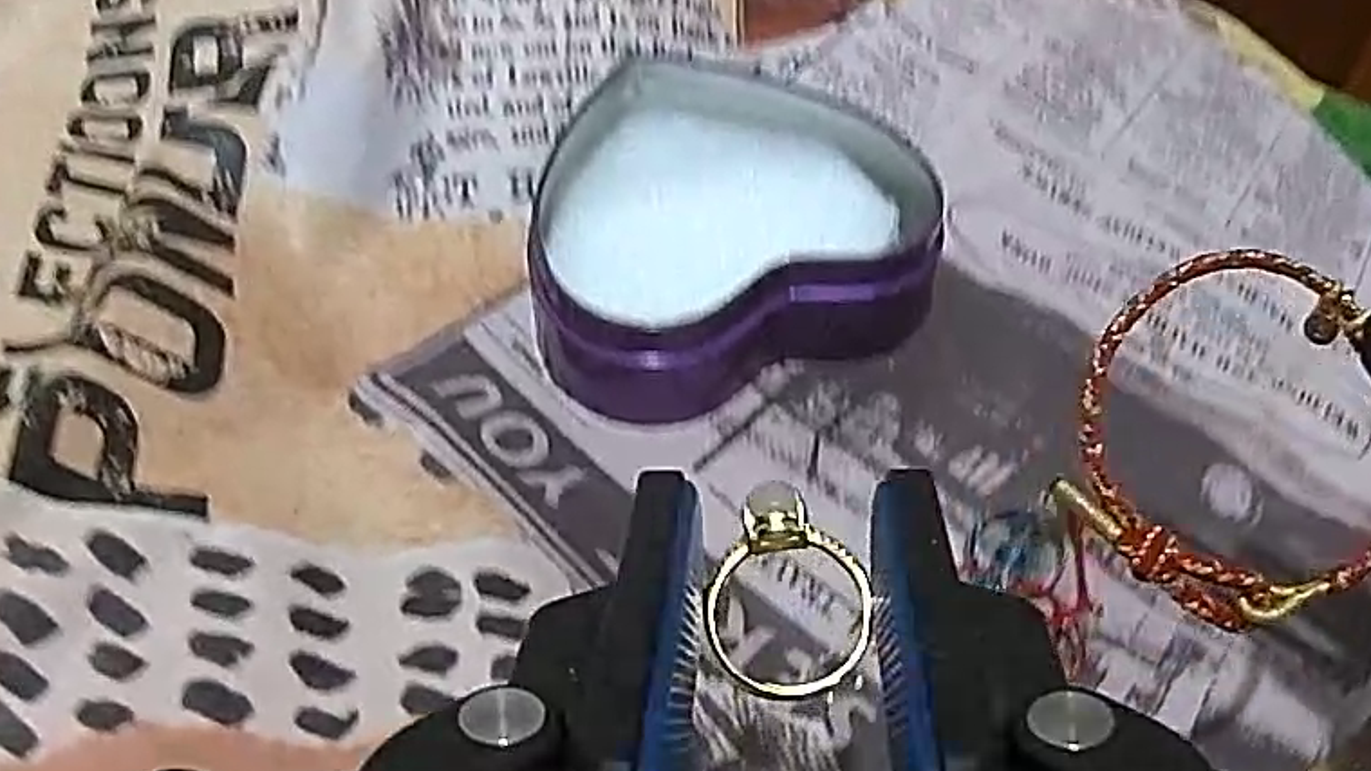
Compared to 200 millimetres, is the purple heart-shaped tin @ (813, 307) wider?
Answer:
No.
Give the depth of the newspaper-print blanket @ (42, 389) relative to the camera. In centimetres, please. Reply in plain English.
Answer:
Along the camera's viewing axis, the newspaper-print blanket @ (42, 389) is 17.5 centimetres out.
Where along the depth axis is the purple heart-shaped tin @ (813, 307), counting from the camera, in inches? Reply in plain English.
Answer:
Seen from the camera, the purple heart-shaped tin @ (813, 307) lies at a depth of 10.1 inches.
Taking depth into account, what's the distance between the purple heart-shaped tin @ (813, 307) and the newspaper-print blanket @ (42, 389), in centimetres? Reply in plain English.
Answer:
The segment joining the purple heart-shaped tin @ (813, 307) and the newspaper-print blanket @ (42, 389) has a length of 16.9 centimetres.
